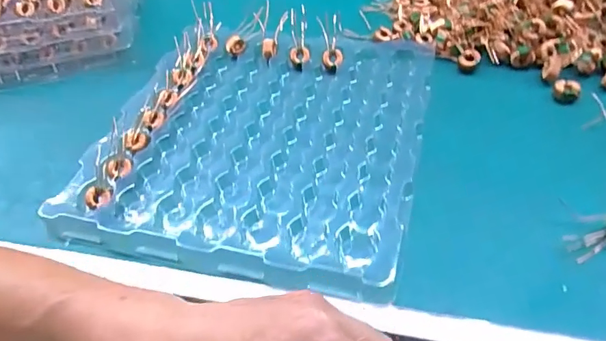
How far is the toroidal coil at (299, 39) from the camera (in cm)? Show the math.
Edge pixels: (301, 4), (300, 69)
Actual span ≈ 7.1 cm
Span in the image = √((301 - 300)² + (69 - 4)²) = 65 px
Focal length ≈ 450 px
Distance = focal length · actual span / span in the image = 450 · 7.1 / 65 = 49.2 cm
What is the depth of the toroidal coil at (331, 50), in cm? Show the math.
Edge pixels: (320, 19), (327, 70)
Actual span ≈ 5.6 cm
Span in the image = √((327 - 320)² + (70 - 19)²) = 51 px
Distance = focal length · actual span / span in the image = 450 · 5.6 / 51 = 49.4 cm
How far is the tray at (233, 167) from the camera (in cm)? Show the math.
Edge pixels: (42, 204), (413, 201)
Actual span ≈ 34.1 cm
Span in the image = √((413 - 42)² + (204 - 201)²) = 371 px
Distance = focal length · actual span / span in the image = 450 · 34.1 / 371 = 41.4 cm
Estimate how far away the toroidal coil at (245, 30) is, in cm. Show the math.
Edge pixels: (264, 7), (224, 46)
Actual span ≈ 6.3 cm
Span in the image = √((264 - 224)² + (46 - 7)²) = 56 px
Distance = focal length · actual span / span in the image = 450 · 6.3 / 56 = 50.6 cm
